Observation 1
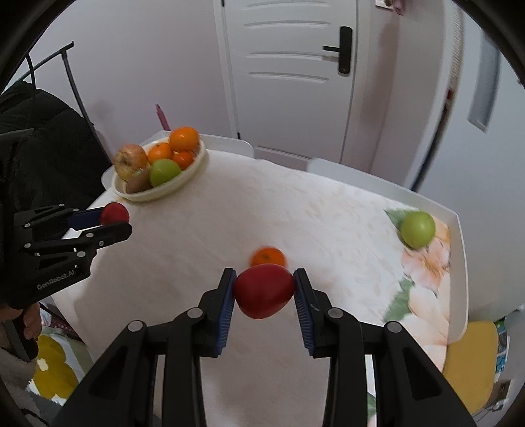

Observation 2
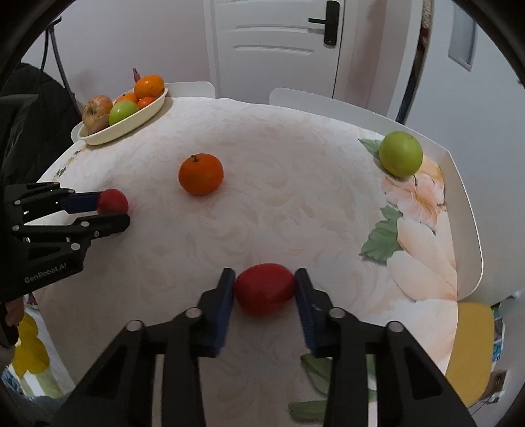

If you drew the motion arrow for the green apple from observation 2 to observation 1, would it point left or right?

Left

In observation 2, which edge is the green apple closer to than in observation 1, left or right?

Right

